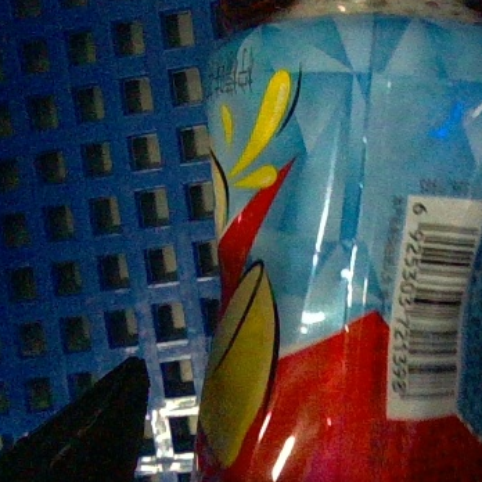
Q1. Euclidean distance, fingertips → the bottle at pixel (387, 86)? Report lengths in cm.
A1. approximately 5.2 cm

